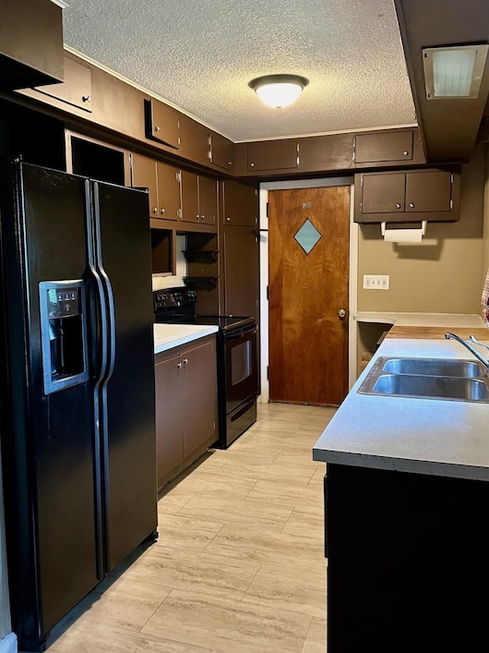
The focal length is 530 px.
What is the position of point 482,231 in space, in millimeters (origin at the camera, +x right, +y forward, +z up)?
(1990, 4460, 799)

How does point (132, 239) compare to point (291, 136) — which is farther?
point (291, 136)

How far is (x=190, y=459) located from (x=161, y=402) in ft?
2.06

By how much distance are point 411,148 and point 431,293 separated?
126cm

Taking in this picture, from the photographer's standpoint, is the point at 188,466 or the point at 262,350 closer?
the point at 188,466

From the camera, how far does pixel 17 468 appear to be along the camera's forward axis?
1863 millimetres

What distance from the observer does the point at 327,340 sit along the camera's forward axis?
507 centimetres

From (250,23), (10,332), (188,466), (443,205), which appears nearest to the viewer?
(10,332)

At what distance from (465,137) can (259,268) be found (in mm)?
2389

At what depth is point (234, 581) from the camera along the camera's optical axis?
237 cm

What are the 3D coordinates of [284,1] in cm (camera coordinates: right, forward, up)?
(16, 207, 130)

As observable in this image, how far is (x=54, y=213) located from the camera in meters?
1.89

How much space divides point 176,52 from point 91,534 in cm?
226

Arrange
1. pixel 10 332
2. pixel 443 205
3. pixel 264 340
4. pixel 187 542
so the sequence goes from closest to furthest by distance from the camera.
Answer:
pixel 10 332
pixel 187 542
pixel 443 205
pixel 264 340

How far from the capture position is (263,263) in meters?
5.23

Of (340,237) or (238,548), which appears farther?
(340,237)

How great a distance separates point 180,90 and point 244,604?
279cm

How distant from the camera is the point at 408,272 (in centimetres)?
474

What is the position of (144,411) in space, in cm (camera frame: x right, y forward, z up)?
(-48, 256, -41)

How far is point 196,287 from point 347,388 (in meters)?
1.72

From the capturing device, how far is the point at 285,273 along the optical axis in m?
5.16

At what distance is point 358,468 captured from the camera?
143cm

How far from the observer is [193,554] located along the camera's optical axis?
259 centimetres
